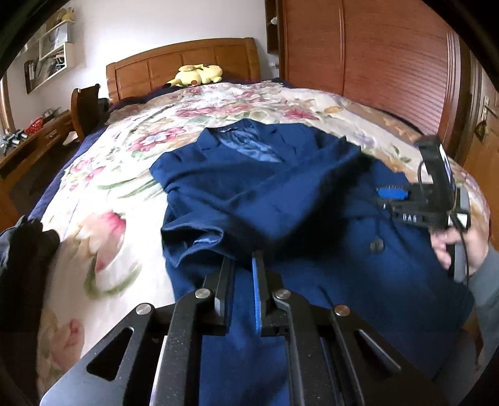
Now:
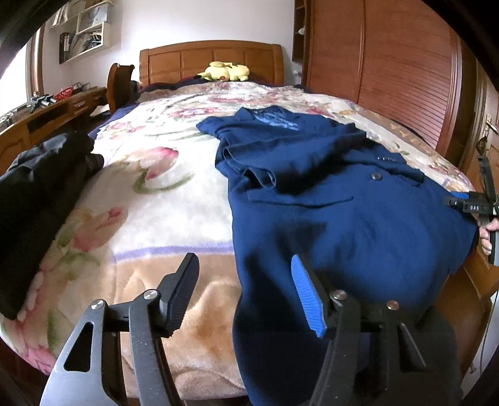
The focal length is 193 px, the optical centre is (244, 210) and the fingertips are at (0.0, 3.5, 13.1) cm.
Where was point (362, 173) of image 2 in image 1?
[357, 242]
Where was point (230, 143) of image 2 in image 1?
[176, 215]
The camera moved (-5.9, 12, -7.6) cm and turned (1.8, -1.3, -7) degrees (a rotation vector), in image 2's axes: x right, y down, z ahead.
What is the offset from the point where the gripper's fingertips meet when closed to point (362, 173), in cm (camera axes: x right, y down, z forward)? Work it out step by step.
In image 1: (357, 242)
Lens distortion: too large to triangulate
Depth by eye ≈ 26.5 cm
Right of the camera ≈ 19.0 cm
Down from the camera ≈ -5.9 cm
Offset = (right, down, depth) - fingertips = (19.0, -5.9, 26.5) - (0.0, 3.5, 13.1) = (19.0, -9.4, 13.4) cm
Between the fingers? no
